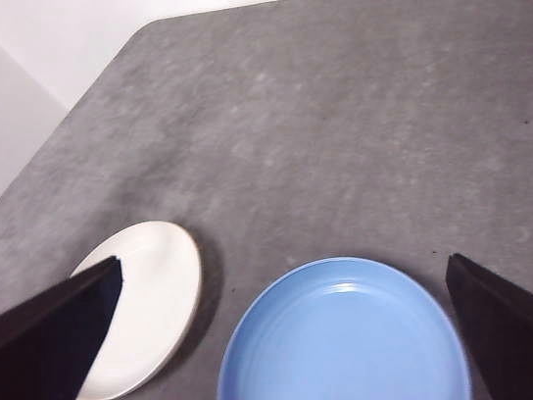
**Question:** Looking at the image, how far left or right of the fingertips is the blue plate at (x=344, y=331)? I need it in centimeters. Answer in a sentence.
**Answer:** The left-right offset of the blue plate at (x=344, y=331) with respect to the end effector is 5.2 centimeters to the right.

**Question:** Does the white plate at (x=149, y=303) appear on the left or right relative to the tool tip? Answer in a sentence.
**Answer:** With respect to the fingers, the white plate at (x=149, y=303) is located on the left.

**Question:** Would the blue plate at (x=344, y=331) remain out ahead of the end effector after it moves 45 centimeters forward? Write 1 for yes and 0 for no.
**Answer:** 0

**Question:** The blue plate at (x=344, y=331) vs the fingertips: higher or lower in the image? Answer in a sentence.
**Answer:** The blue plate at (x=344, y=331) is lower in the image.

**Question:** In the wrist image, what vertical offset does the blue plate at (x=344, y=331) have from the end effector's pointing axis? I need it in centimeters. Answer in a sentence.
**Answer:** In the end effector's frame, the blue plate at (x=344, y=331)'s up/down displacement from the approach line is 20.3 centimeters down.

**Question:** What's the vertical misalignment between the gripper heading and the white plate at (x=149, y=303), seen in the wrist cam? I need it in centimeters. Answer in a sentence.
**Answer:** In the eye-in-hand camera, the up/down gap between the gripper's aim and the white plate at (x=149, y=303) is 24.7 centimeters down.

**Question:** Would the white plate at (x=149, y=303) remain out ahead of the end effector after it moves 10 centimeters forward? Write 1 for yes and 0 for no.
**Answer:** 1

